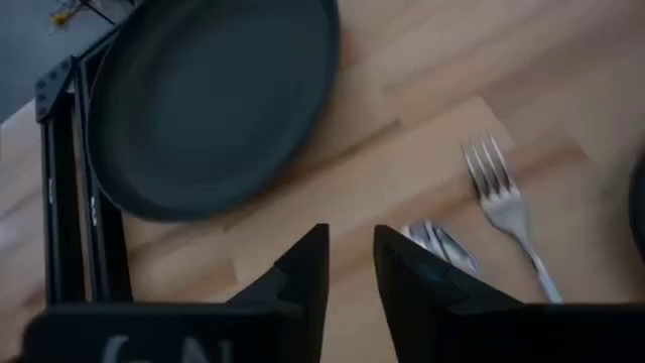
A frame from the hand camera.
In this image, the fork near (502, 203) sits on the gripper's right.
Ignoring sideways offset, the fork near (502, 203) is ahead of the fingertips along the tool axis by 7cm.
